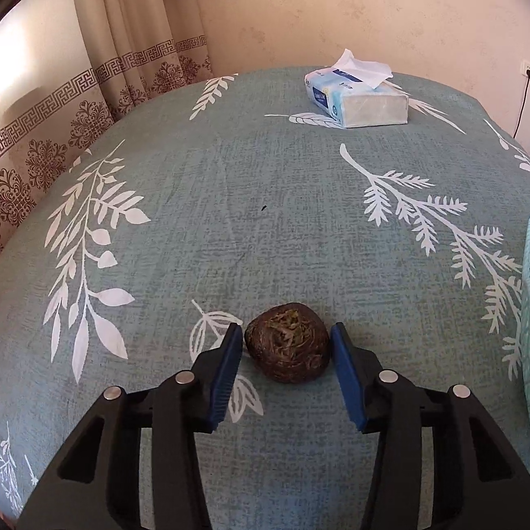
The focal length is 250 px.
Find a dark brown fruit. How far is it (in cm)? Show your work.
Pixel: (285, 339)
Edge pixels: (250, 354), (327, 334)
Size in the image = √((327 - 250)² + (354 - 334)²) = 80 px
Actual size ≈ 3.7 cm
Depth = focal length · actual size / size in the image = 250 · 3.7 / 80 = 11.6 cm
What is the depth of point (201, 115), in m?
0.317
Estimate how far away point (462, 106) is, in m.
0.282
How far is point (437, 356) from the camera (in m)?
0.109
